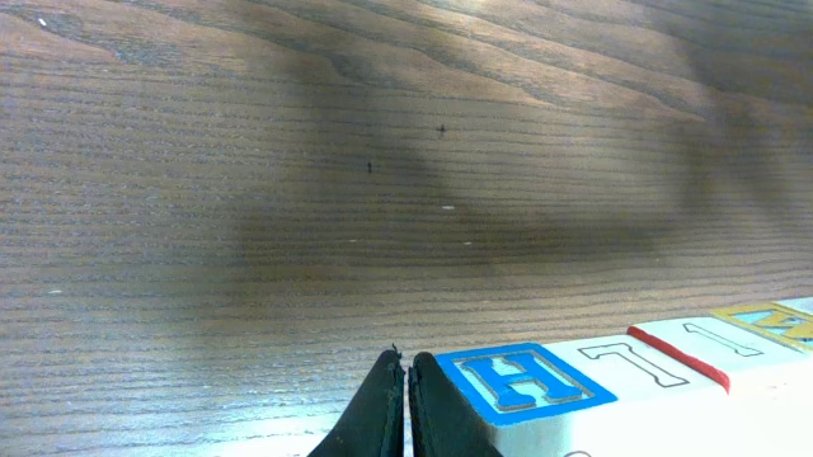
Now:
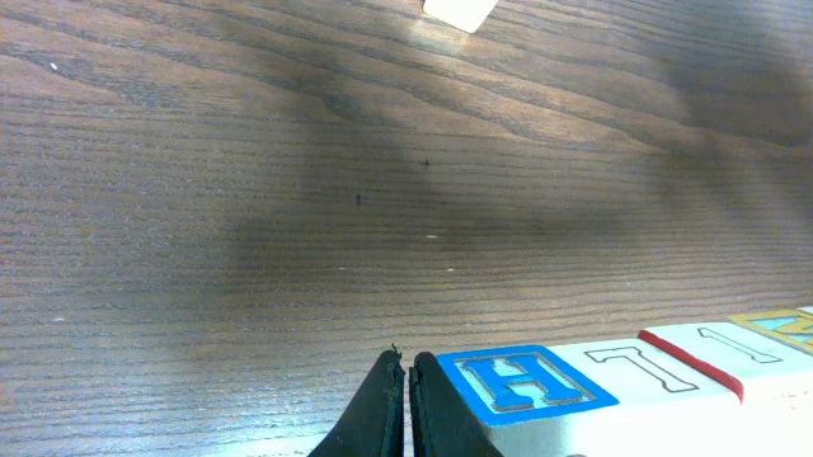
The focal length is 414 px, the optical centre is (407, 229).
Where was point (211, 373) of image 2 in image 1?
[216, 350]
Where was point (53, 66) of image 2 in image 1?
[42, 22]
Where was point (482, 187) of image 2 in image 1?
[501, 155]
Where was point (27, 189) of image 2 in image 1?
[18, 154]
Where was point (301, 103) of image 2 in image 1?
[308, 64]
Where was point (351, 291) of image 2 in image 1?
[362, 264]
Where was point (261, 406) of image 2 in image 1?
[268, 384]
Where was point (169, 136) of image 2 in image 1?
[168, 99]
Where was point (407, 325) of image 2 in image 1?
[421, 301]
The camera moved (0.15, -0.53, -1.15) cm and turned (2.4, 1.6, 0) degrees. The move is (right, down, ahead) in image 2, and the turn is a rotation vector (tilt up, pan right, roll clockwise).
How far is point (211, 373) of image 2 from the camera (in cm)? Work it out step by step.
Match in image 1: (216, 350)
Lens distortion: small
Without the rotation = (216, 350) rotated by (-2.4, -1.6, 0) degrees = (199, 371)
Shift in x = 199 - 211 = -12 px
Pixels from centre = 199 - 407 = -208 px
Depth = (focal length * move right - pixels from centre * move ahead) / shift = (414 * 0.15 - (-208) * (-1.15)) / (-12) = (62.1 - 239.2) / (-12) = -177.1 / (-12) = 14.8 cm
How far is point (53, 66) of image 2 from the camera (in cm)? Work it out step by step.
Match in image 1: (42, 22)
Lens distortion: small
Without the rotation = (42, 22) rotated by (-2.4, -1.6, 0) degrees = (29, 38)
Shift in y = 38 - 66 = -28 px
Pixels from centre = 38 - 229 = -191 px
Depth = (focal length * move down - pixels from centre * move ahead) / shift = (414 * (-0.53) - (-191) * (-1.15)) / (-28) = (-219.42 - 219.65) / (-28) = -439.07 / (-28) = 15.7 cm
